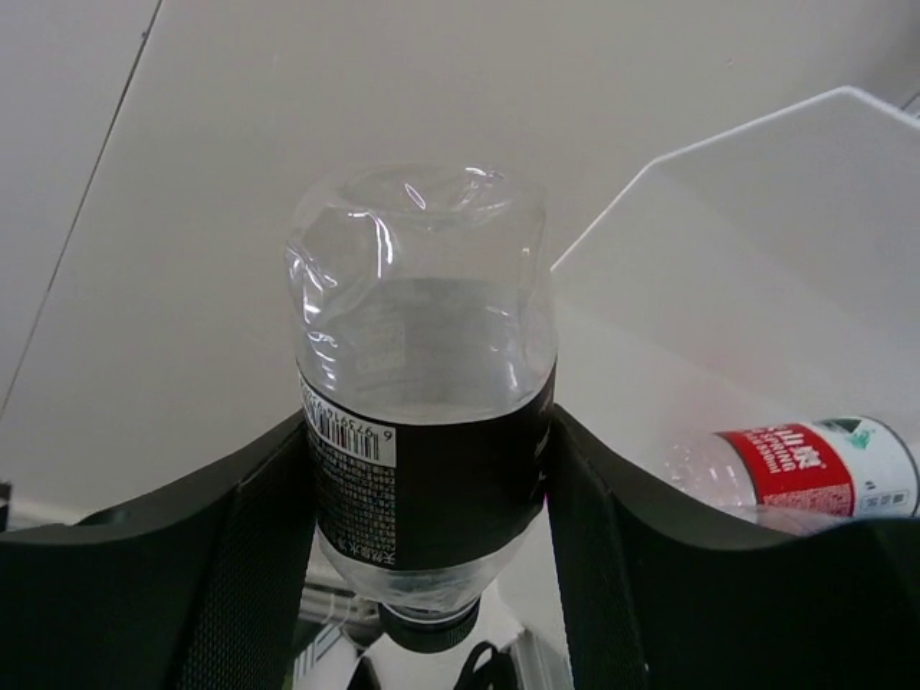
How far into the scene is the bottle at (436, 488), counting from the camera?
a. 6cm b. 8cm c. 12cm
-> c
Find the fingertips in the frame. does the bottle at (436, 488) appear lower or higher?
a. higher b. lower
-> b
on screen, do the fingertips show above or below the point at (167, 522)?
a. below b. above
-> b
